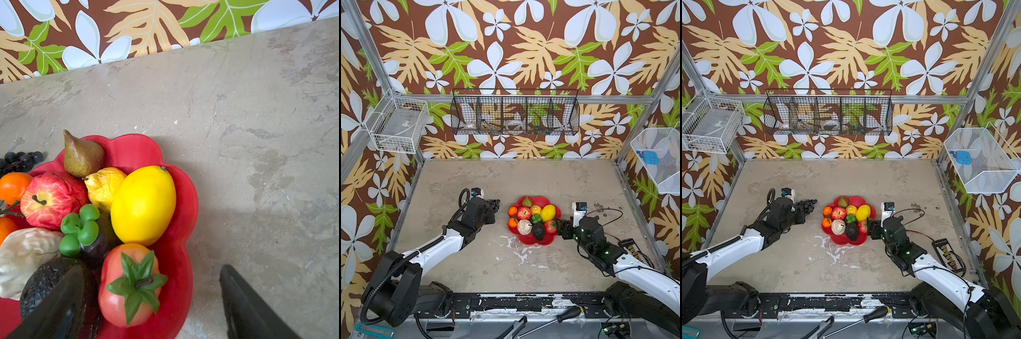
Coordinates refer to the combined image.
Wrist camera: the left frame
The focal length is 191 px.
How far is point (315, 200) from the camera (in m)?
0.201
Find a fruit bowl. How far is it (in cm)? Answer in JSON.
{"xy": [144, 146], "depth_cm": 24.6}
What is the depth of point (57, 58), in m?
0.567
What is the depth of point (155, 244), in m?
0.199
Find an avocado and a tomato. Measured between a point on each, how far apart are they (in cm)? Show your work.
Avocado: pixel (46, 282), depth ≈ 14.8 cm
Tomato: pixel (113, 299), depth ≈ 14.4 cm
Gap in the image plane ≈ 5.4 cm
Depth gap = 14.8 − 14.4 = 0.4 cm
Total distance = √(gap in the image plane² + depth gap²) = √(5.4² + 0.4²) = 5.4 cm
